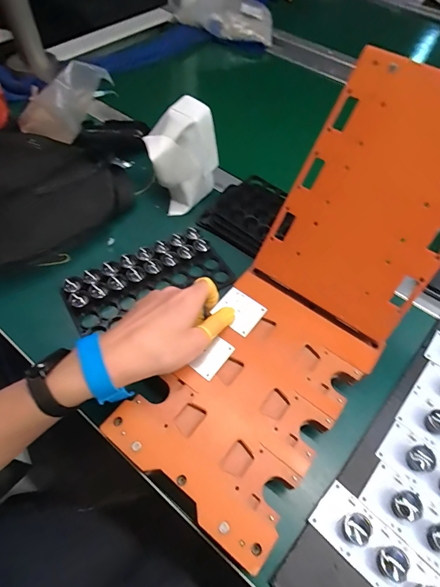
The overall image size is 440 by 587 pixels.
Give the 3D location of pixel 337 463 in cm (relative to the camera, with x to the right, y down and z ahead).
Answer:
(11.2, 16.3, 33.6)

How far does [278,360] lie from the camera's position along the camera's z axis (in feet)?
1.177

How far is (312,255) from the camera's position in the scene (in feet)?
1.232

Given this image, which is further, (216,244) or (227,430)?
(216,244)

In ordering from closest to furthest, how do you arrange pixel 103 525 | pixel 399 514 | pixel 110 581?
pixel 399 514, pixel 110 581, pixel 103 525

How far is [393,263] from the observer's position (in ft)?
1.124

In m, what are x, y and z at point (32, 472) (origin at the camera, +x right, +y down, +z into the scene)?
(-0.438, 0.418, 0.817)

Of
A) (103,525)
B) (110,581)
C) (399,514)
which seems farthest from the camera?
(103,525)

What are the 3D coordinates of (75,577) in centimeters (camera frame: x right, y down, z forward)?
(-17.1, 33.5, 41.4)

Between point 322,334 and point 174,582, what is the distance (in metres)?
0.341

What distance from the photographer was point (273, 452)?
0.310 m

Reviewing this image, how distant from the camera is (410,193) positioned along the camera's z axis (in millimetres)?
326

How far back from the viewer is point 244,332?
14.68 inches

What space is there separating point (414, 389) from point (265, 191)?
0.320m

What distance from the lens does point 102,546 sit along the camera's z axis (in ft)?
1.474

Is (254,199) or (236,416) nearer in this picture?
(236,416)

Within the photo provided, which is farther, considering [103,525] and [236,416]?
[103,525]

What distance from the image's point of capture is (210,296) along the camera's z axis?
0.385 m

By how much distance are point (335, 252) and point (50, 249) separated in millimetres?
333

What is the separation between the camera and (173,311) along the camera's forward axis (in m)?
0.331

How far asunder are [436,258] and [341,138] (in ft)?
0.477

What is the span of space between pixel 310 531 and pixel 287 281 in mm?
238

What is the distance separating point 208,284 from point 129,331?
4.13 inches
